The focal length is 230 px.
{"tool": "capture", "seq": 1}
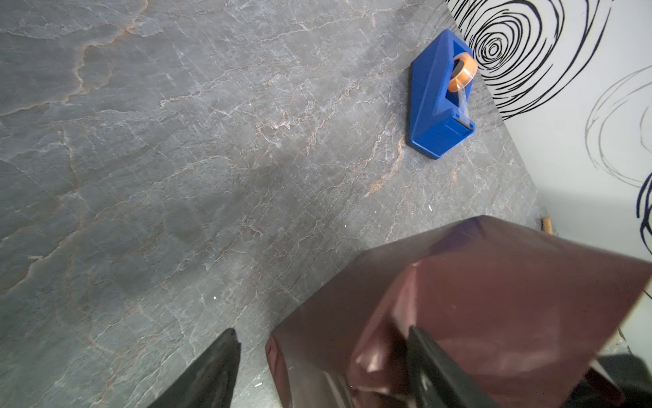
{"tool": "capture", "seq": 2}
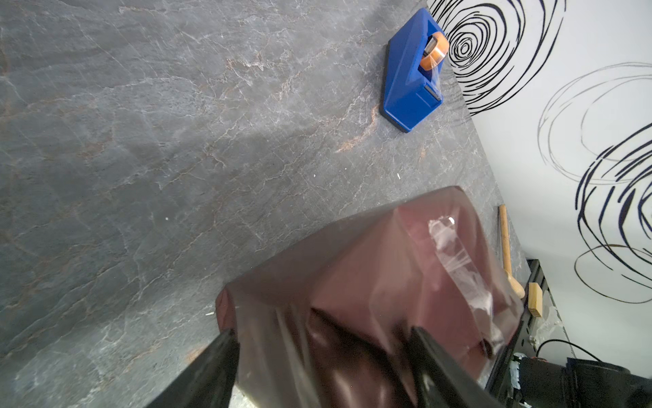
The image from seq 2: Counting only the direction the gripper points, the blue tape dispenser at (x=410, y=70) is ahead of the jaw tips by 12 in.
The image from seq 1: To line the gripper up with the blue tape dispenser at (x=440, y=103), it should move 6 in right and 3 in up.
